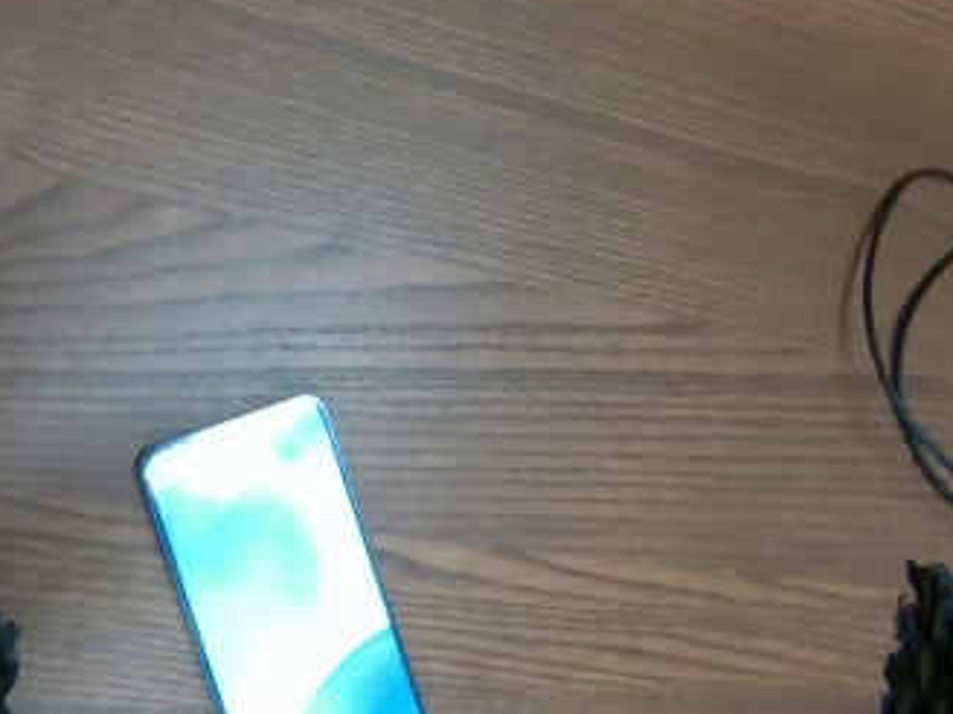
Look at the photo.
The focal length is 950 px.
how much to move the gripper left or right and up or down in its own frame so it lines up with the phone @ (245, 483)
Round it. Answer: Left by 8cm; down by 16cm.
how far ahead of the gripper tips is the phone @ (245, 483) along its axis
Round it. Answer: 23cm.
